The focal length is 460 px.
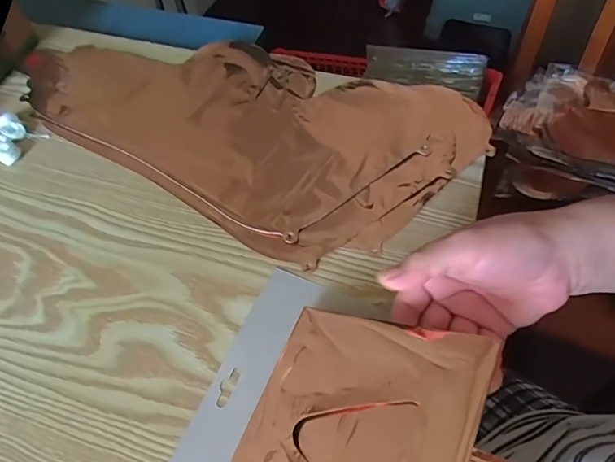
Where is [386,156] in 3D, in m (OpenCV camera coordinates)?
(0.074, -0.069, 0.427)

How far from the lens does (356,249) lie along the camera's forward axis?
37.4 cm

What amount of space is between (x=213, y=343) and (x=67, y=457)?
0.12 metres

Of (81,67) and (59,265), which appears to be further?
(81,67)

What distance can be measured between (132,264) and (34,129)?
211mm

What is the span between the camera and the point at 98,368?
0.33m

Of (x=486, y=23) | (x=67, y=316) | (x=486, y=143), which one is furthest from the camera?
(x=486, y=23)

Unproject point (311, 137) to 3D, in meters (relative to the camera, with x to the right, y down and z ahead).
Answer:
(0.004, -0.091, 0.447)

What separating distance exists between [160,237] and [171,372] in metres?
0.12

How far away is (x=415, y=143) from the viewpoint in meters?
0.43

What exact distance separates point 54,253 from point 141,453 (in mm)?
188

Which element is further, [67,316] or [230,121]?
[230,121]

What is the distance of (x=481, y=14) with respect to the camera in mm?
1755

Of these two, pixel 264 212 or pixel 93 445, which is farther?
pixel 264 212

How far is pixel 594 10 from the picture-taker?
1.39m

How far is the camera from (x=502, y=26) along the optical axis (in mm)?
1776

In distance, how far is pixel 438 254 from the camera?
0.27m

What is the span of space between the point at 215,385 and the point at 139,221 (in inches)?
6.51

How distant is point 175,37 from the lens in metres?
0.60

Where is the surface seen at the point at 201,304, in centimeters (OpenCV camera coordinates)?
(-8.2, 5.7, 35.6)

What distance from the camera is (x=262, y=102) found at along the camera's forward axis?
0.48 m

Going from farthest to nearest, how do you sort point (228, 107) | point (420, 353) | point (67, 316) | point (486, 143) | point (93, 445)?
point (228, 107)
point (486, 143)
point (67, 316)
point (93, 445)
point (420, 353)

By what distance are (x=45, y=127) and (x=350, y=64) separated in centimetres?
61.3
